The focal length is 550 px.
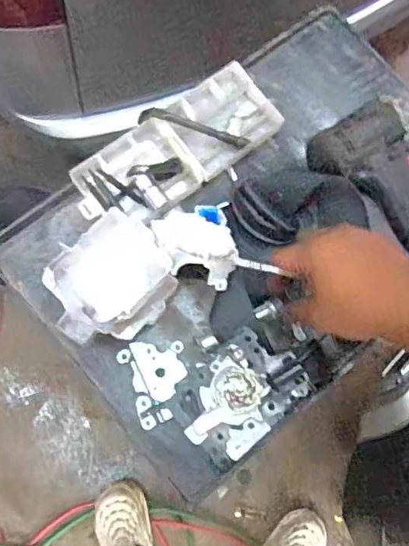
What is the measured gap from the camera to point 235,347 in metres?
0.460

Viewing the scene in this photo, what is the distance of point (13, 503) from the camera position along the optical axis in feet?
4.244

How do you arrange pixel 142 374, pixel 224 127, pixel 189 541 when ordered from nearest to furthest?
pixel 142 374 → pixel 224 127 → pixel 189 541

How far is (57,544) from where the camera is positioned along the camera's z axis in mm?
1229

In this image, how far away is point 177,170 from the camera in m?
0.574

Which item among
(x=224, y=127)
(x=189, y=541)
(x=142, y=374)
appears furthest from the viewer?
(x=189, y=541)

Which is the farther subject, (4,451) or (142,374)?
(4,451)

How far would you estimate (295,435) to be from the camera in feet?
4.375

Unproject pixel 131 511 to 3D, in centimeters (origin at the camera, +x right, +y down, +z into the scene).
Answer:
(-16.6, 54.4, 120.8)

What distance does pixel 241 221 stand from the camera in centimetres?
56.7

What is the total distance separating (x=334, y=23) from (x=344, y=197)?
0.233 metres

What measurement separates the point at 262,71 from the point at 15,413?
1.065m

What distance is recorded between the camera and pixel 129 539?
1.150m

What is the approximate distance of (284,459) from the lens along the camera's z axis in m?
1.317

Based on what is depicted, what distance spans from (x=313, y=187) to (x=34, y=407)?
1.055m

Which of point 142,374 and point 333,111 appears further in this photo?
point 333,111

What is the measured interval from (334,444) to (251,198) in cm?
95.8

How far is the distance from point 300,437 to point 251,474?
0.156 m

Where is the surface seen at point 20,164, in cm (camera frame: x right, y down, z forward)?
(-48.9, -28.5, 149.2)

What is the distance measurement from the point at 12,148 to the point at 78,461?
83.4cm

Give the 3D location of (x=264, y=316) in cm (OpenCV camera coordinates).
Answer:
(5.9, 4.3, 53.8)

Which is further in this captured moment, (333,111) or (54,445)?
(54,445)

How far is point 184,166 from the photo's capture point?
58.2 centimetres
